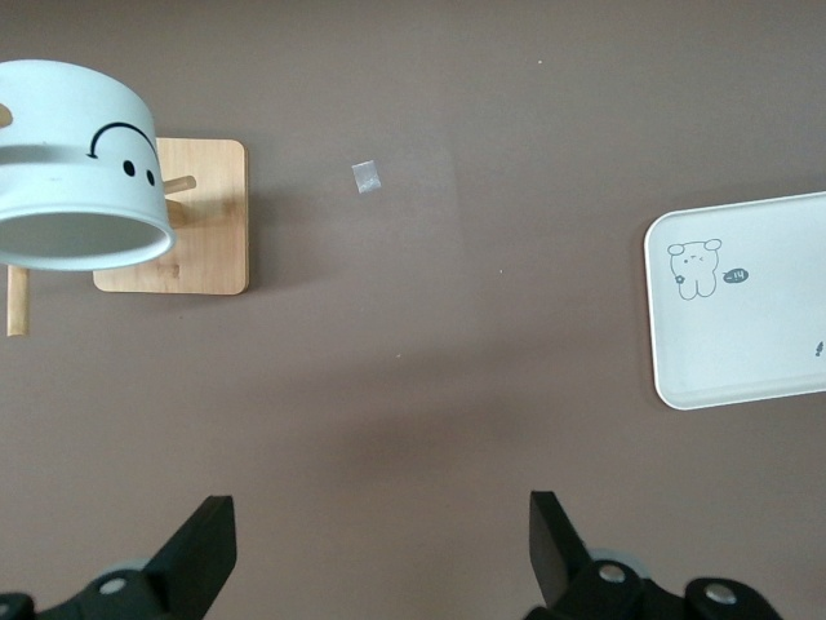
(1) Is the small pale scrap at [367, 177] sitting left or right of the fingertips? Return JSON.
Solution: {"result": "left"}
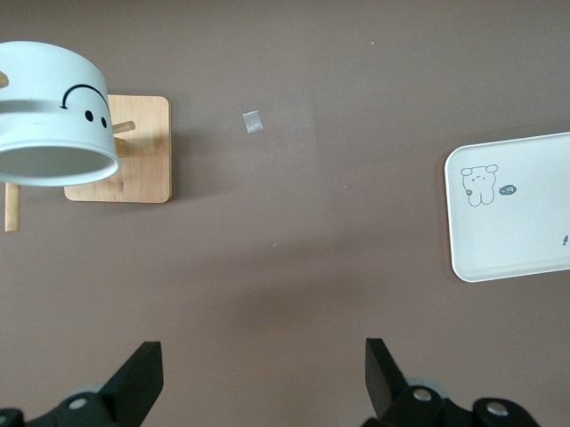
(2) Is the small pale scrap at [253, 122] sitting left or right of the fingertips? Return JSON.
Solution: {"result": "left"}
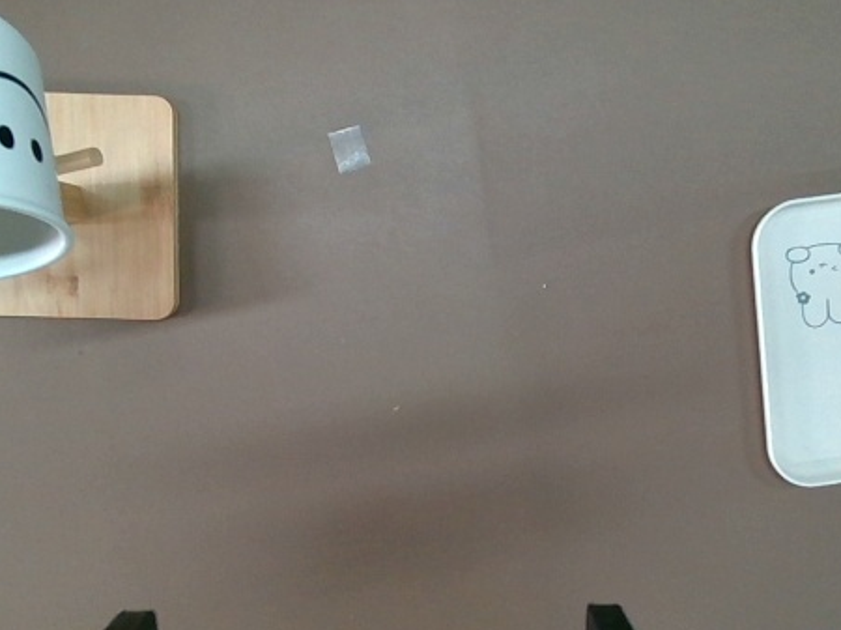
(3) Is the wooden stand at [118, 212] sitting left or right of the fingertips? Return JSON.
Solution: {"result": "left"}
